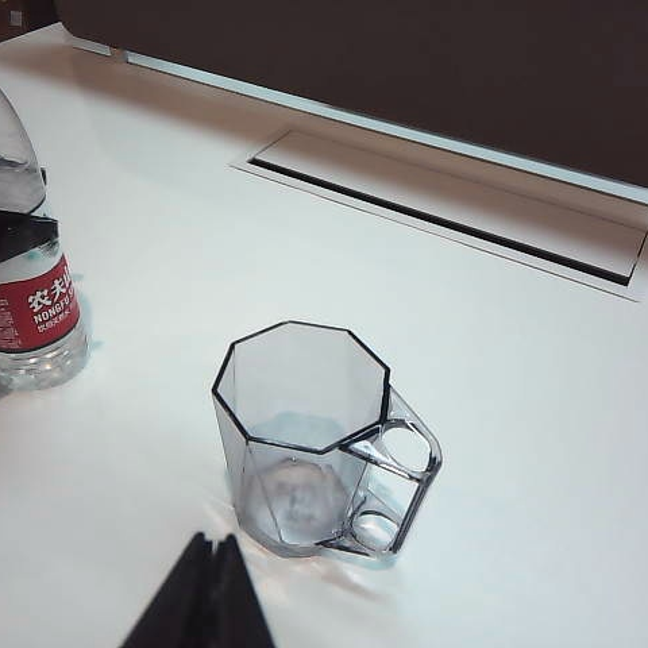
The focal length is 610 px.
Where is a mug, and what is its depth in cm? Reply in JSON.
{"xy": [301, 431], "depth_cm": 33.6}
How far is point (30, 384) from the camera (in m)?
0.399
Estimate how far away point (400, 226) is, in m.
0.548
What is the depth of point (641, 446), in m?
0.372
